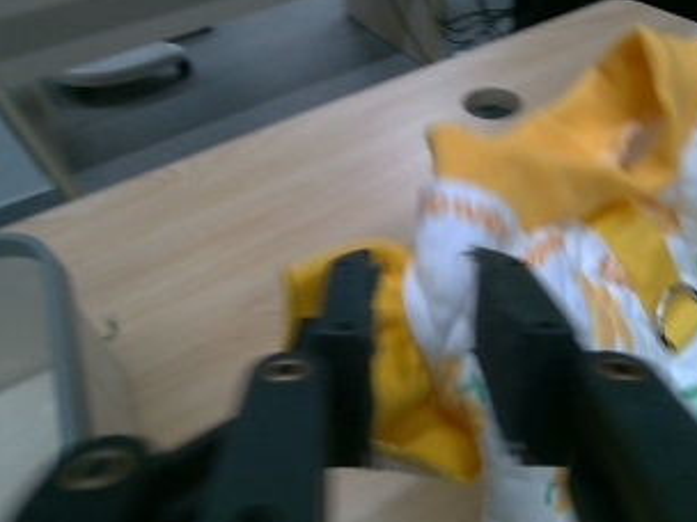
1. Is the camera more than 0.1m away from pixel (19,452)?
Yes.
